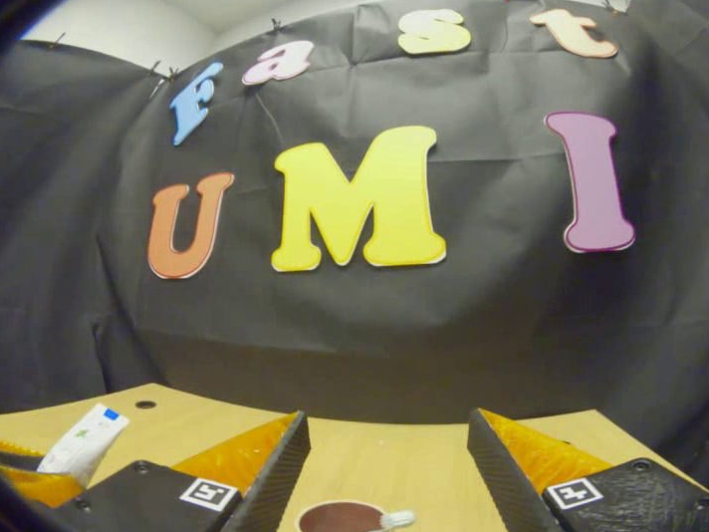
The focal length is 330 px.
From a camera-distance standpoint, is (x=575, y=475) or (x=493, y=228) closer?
(x=575, y=475)

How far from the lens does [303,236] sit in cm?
65.7

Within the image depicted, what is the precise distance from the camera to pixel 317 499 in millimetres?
320

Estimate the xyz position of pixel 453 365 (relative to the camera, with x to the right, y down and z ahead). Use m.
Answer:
(0.177, 0.204, 0.535)

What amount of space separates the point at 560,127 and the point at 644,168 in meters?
0.203

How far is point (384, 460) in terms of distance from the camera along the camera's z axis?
426mm

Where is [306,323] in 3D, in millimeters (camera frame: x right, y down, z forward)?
(-97, 127, 620)

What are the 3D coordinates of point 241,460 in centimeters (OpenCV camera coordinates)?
(-4.5, 8.0, 9.3)

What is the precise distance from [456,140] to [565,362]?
529 mm

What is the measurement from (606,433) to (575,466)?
0.510 meters

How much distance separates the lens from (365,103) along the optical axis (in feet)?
2.164

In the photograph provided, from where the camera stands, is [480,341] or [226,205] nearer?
[480,341]

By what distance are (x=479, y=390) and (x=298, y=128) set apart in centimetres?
76.8

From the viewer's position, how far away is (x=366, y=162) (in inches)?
24.85

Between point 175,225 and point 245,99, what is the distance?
0.456m

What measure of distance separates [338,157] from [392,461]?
2.196 feet

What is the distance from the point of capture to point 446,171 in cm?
56.8

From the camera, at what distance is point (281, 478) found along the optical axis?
95mm

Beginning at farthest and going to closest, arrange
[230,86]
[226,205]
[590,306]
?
[230,86] > [226,205] > [590,306]

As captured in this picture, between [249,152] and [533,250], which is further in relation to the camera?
[249,152]

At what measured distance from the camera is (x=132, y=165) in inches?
35.41

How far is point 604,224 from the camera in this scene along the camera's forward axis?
0.433 meters

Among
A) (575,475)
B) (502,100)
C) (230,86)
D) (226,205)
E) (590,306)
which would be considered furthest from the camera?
(230,86)
